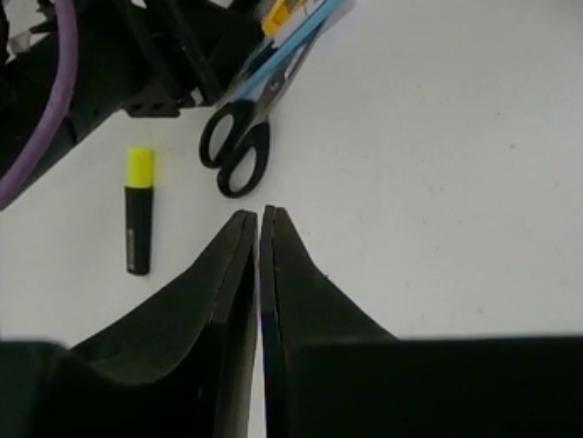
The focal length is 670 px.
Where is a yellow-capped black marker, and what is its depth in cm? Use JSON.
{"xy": [140, 157], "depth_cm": 53.9}
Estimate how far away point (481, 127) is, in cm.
33.5
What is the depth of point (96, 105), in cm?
35.2
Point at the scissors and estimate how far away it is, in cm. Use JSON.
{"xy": [223, 152], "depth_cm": 47.0}
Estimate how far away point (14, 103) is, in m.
0.319
